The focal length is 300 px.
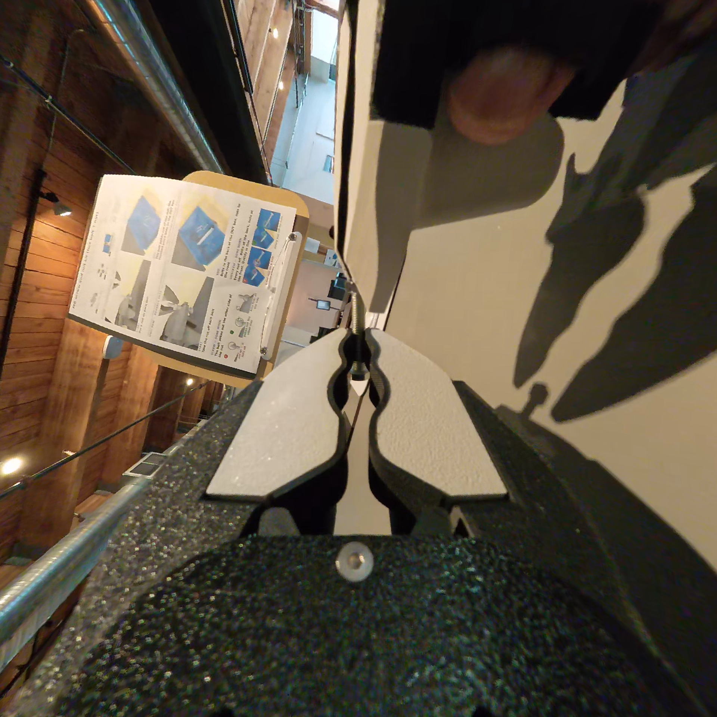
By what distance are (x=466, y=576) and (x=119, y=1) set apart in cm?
281.0

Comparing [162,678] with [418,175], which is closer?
[162,678]

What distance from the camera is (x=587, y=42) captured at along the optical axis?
0.208 ft

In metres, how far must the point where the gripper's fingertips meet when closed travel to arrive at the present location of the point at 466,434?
0.077

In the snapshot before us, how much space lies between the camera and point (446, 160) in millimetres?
79

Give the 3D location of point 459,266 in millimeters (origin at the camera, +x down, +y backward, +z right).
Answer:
(-73, -240, 80)

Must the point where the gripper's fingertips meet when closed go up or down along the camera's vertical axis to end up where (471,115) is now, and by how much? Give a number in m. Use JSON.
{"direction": "up", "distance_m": 0.046}

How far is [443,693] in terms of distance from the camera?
3.8 centimetres

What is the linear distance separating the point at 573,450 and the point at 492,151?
0.102 metres

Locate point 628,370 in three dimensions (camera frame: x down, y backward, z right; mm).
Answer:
(4, -98, 88)

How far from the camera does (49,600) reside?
7.639ft

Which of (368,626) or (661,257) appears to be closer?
(368,626)

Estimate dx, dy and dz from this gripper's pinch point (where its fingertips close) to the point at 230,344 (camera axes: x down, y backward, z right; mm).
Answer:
(-14, -366, -216)

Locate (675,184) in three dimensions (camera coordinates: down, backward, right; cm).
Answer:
(-5.7, -9.9, 10.4)

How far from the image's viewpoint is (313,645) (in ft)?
0.136

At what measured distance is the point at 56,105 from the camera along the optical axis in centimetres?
167.2

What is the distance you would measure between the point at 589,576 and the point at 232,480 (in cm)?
7.0

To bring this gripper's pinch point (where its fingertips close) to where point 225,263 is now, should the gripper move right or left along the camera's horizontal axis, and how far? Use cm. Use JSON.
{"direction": "left", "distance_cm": 22.2}

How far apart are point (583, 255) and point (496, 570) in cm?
13.2

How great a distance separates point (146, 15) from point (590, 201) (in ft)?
11.406

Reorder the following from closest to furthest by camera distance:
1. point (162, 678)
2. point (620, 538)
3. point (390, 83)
1. point (162, 678)
2. point (390, 83)
3. point (620, 538)

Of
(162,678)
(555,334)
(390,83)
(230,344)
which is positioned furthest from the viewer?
(230,344)

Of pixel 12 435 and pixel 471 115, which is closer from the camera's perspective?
pixel 471 115

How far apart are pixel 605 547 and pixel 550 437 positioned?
0.038 meters

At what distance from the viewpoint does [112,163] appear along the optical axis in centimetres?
281.6

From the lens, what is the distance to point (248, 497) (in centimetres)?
6.3

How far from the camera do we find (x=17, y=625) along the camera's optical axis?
2.049 metres
